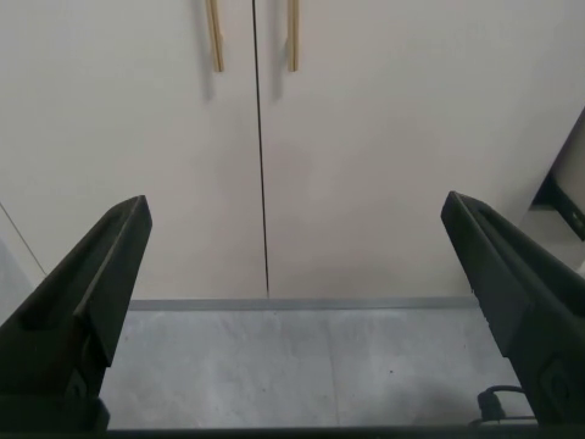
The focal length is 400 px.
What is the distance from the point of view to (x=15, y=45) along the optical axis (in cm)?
41.2

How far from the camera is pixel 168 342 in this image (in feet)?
2.525

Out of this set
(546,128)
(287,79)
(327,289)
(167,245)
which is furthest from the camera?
(327,289)

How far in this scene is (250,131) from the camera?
1.648ft

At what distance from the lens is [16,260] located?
24.64 inches

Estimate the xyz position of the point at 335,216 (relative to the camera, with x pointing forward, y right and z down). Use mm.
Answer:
(609, 64, -4)

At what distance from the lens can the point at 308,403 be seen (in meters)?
0.693

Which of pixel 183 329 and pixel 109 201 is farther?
pixel 183 329

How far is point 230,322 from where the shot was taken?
80.9 cm

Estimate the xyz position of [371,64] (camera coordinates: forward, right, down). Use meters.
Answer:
(0.456, 0.087, -0.175)

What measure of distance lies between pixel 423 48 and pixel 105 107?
37.3 centimetres

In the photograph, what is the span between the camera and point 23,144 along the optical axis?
490 millimetres

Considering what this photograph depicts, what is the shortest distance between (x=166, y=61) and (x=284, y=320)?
0.555 meters

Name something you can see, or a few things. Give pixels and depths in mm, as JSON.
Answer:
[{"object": "cabinet doors", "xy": [369, 145], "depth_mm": 529}]

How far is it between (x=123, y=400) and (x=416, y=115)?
0.663 metres

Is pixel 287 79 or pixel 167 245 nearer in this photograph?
pixel 287 79

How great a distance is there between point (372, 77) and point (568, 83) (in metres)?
0.235

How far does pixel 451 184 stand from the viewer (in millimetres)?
582
